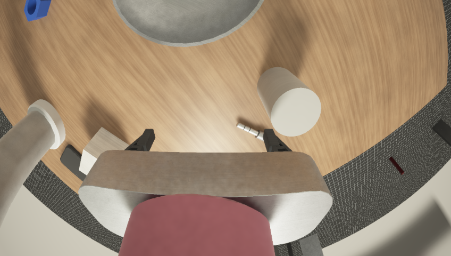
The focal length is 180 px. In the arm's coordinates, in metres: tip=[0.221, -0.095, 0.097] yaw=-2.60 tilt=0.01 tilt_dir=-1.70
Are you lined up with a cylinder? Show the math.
Cylinder: pixel (288, 102)
Going straight down, the gripper lands at: (211, 95)
Error right in the image ≈ 0.064 m
Error up in the image ≈ 0.023 m, after correcting for the viewing angle (in raw pixels, the point is below the landing spot)
Image right, in the arm's axes = (cos(yaw), sin(yaw)) = (cos(-2.60), sin(-2.60)) = (-0.857, -0.516)
Image up, in the arm's axes = (-sin(yaw), cos(yaw)) = (0.516, -0.857)
Move = error right × image right + error up × image up = 0.064 × (-0.857, -0.516) + 0.023 × (0.516, -0.857) = (-0.043, -0.053) m
Target = tip + move = (0.221, -0.095) + (-0.043, -0.053) = (0.178, -0.148) m
Distance to move = √((-0.043)² + (-0.053)²) = 0.068 m
Lined up (within 0.02 m)? 0.068 ≥ 0.02, so no
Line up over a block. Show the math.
Block: pixel (99, 146)
Going straight down, the gripper lands at: (211, 95)
Error right in the image ≈ -0.149 m
Error up in the image ≈ -0.050 m
Image right, in the arm's axes = (cos(yaw), sin(yaw)) = (cos(-2.60), sin(-2.60)) = (-0.857, -0.516)
Image up, in the arm's axes = (-sin(yaw), cos(yaw)) = (0.516, -0.857)
Move = error right × image right + error up × image up = -0.149 × (-0.857, -0.516) + (-0.050) × (0.516, -0.857) = (0.102, 0.120) m
Target = tip + move = (0.221, -0.095) + (0.102, 0.120) = (0.323, 0.025) m
Distance to move = √(0.102² + 0.120²) = 0.157 m
Lined up before moving (within 0.02 m)? 0.157 ≥ 0.02, so no
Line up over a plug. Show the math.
Plug: pixel (249, 129)
Going straight down, the gripper lands at: (211, 95)
Error right in the image ≈ 0.045 m
Error up in the image ≈ -0.041 m
Image right, in the arm's axes = (cos(yaw), sin(yaw)) = (cos(-2.60), sin(-2.60)) = (-0.857, -0.516)
Image up, in the arm's axes = (-sin(yaw), cos(yaw)) = (0.516, -0.857)
Move = error right × image right + error up × image up = 0.045 × (-0.857, -0.516) + (-0.041) × (0.516, -0.857) = (-0.060, 0.012) m
Target = tip + move = (0.221, -0.095) + (-0.060, 0.012) = (0.161, -0.083) m
Distance to move = √((-0.060)² + 0.012²) = 0.061 m
Lined up before moving (within 0.02 m)? 0.061 ≥ 0.02, so no
